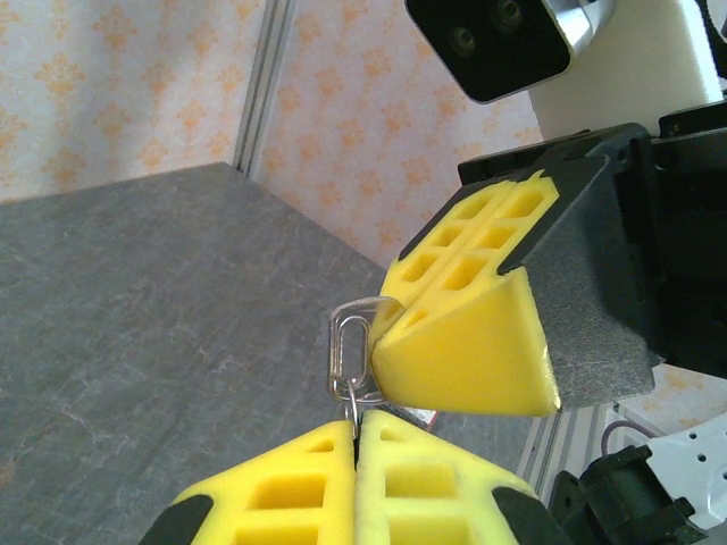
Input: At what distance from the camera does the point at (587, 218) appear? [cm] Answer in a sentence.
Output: I'd say 9.7 cm.
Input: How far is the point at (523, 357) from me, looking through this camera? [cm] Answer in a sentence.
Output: I'd say 9.3 cm.
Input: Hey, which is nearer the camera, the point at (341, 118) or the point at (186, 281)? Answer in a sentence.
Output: The point at (186, 281) is the nearer one.
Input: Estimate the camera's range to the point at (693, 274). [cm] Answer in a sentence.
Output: I'd estimate 11.1 cm.
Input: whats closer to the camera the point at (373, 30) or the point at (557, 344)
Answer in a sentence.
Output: That would be the point at (557, 344).
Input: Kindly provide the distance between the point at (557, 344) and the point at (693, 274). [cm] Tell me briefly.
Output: roughly 4.6 cm
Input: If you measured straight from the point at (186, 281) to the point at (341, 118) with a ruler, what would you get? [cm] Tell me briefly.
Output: Close to 40.1 cm.
